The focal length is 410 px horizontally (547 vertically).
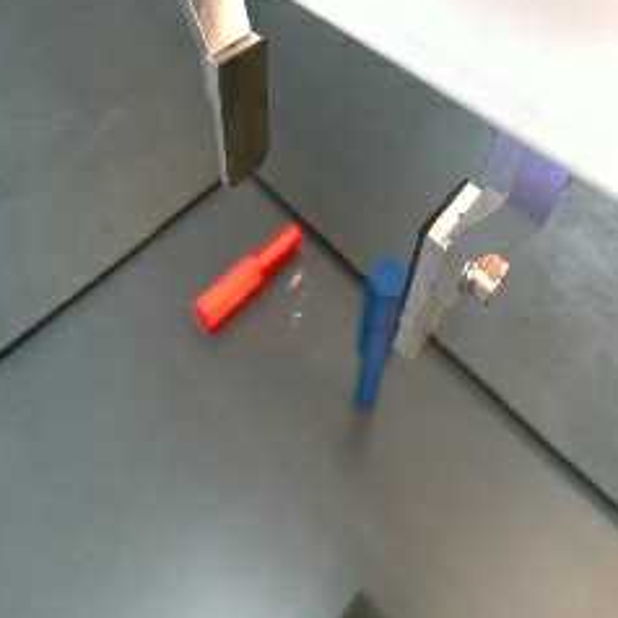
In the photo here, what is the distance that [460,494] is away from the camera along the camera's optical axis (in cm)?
26.4

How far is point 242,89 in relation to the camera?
0.149m

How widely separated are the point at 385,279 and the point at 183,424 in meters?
0.163

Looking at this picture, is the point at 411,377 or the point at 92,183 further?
the point at 92,183

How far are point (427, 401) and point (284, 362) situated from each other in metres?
0.106

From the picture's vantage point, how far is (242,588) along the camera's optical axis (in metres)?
0.235

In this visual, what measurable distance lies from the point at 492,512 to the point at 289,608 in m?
0.135

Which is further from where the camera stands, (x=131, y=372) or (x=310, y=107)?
(x=310, y=107)

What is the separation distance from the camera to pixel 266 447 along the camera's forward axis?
0.906 feet

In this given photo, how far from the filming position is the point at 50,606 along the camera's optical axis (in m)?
0.227

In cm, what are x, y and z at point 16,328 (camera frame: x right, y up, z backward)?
(-22.7, -1.1, -30.4)

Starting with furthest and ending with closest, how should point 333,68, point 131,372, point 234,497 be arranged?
point 333,68
point 131,372
point 234,497

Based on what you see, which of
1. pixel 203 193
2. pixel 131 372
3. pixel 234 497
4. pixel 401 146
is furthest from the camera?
pixel 203 193

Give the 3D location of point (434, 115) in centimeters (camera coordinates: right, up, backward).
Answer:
(9.5, 10.9, -31.1)

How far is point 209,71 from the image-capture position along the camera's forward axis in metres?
0.143

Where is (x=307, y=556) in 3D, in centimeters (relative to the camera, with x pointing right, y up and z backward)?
(-0.1, -11.3, -24.4)

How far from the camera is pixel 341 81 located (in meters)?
0.348

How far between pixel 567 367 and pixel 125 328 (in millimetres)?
319

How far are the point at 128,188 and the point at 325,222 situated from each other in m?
0.174

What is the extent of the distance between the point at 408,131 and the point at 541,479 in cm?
20.9

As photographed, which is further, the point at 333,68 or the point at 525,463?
the point at 333,68

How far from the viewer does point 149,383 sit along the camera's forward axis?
29.8 cm

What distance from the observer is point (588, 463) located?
262 mm
